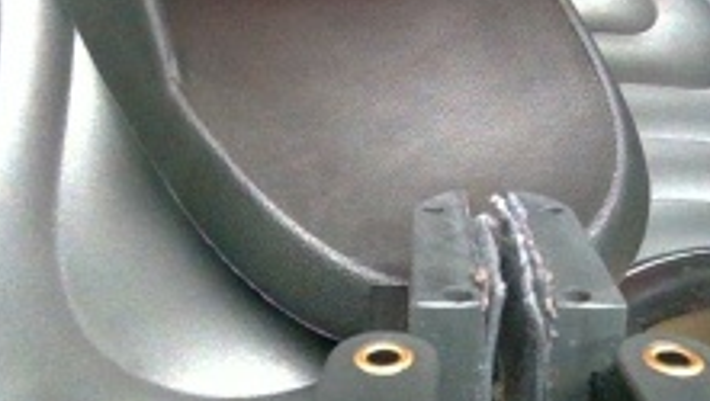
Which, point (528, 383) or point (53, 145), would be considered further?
point (53, 145)

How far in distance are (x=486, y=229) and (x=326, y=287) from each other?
0.086 ft

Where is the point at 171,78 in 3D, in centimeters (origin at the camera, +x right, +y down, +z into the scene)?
(-3.2, -2.2, 12.8)

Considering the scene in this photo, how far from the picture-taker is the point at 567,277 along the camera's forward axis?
0.078m

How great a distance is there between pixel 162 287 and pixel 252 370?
24mm

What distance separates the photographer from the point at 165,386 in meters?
0.123

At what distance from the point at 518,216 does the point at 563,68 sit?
5.7cm

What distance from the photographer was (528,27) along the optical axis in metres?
0.142

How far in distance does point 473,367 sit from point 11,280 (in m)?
0.093

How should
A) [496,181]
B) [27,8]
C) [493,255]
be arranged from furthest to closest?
[27,8] > [496,181] > [493,255]

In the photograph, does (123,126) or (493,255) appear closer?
(493,255)

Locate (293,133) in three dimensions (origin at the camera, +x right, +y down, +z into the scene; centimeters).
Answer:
(-1.1, -1.2, 12.9)

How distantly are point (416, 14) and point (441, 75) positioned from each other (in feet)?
0.054

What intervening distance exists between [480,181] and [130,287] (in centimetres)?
6.8

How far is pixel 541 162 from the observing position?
0.123m

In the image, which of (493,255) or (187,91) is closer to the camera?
(493,255)

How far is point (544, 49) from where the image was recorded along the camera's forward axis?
0.139m

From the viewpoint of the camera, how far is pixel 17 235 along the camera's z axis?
0.136 meters

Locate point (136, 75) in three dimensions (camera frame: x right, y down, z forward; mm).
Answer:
(-40, -23, 133)

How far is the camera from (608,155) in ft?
0.414

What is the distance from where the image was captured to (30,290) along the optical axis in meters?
0.131

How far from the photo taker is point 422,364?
0.069 m

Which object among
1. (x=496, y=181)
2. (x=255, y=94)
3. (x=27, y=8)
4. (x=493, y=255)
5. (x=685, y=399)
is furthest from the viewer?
(x=27, y=8)
